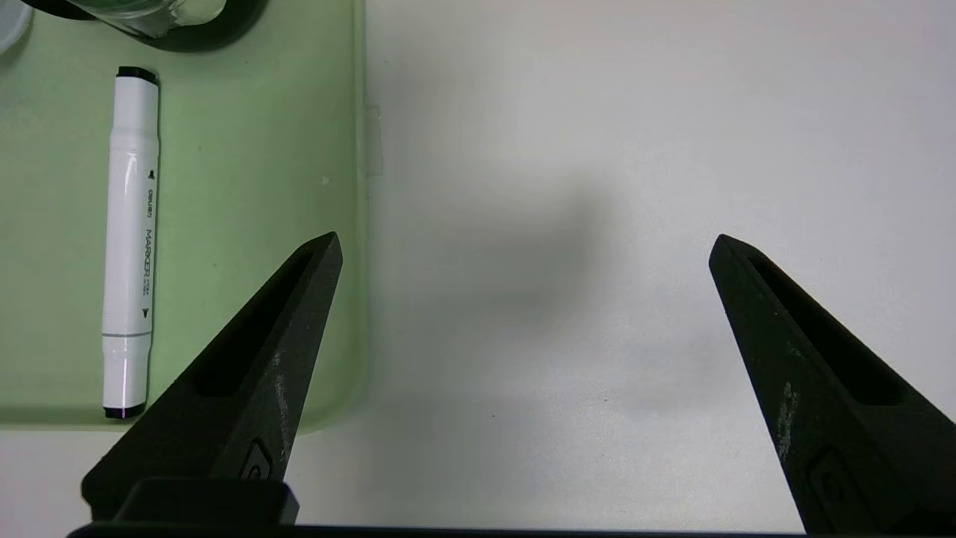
Q1. Depth estimate for the marker, please. (in cm)
A1. Maybe 20.7 cm.

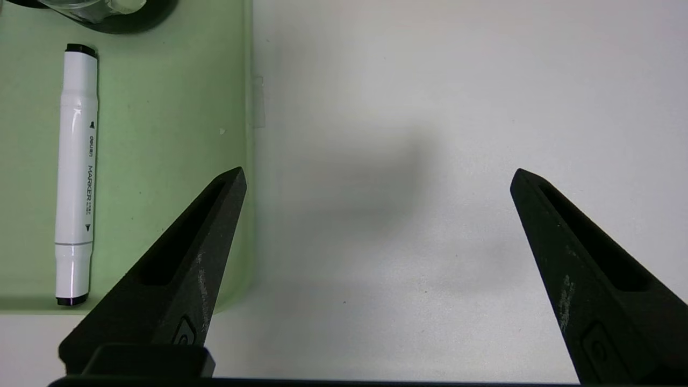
Q2. Depth estimate for the green tray, please. (in cm)
A2. Maybe 21.0 cm.

